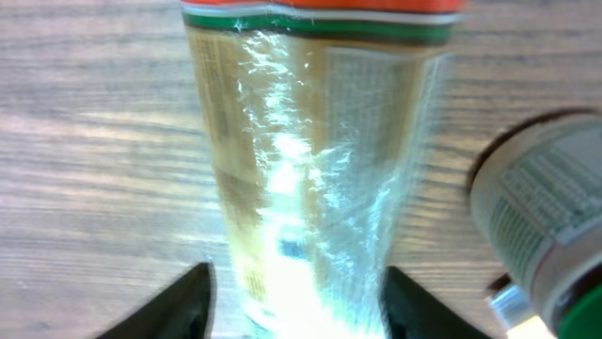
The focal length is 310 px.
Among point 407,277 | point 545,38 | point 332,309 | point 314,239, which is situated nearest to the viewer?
point 407,277

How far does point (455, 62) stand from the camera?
4.24 inches

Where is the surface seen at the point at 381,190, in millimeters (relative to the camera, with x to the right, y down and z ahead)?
(37, 10, 135)

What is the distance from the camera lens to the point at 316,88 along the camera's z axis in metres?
0.107

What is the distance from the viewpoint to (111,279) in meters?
0.181

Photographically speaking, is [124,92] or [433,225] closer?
[124,92]

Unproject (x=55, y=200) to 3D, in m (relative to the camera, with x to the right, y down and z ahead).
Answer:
(-0.118, 0.016, 0.147)

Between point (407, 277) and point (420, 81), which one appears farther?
point (420, 81)

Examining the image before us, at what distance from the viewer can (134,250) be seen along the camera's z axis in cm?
16.7

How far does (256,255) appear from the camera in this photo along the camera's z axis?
153 millimetres

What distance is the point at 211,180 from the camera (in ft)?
0.455

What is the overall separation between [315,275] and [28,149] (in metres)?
0.143

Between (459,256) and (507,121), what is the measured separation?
3.15 inches

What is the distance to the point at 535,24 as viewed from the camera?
10.0 centimetres

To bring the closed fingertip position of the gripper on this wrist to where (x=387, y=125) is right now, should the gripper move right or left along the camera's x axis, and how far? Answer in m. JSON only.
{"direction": "right", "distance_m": 0.034}

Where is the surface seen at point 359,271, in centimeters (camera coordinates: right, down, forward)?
(3.3, 5.5, 16.2)

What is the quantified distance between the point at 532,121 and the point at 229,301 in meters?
0.184

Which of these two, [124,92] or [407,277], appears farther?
[124,92]

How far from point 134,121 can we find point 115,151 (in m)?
0.019

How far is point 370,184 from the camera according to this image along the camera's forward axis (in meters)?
0.131

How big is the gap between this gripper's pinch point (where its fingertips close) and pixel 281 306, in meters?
0.091

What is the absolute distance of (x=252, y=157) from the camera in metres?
0.122

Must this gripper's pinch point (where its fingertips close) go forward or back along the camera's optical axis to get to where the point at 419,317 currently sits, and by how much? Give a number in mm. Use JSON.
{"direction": "back", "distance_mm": 30}

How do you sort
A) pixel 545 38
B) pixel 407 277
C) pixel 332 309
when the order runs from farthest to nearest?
pixel 332 309, pixel 545 38, pixel 407 277

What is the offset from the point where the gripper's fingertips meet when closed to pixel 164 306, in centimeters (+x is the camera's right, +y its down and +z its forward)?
(-2.9, -0.5, -2.9)

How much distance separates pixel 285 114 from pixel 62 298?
19.6cm

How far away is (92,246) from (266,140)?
12.3 centimetres
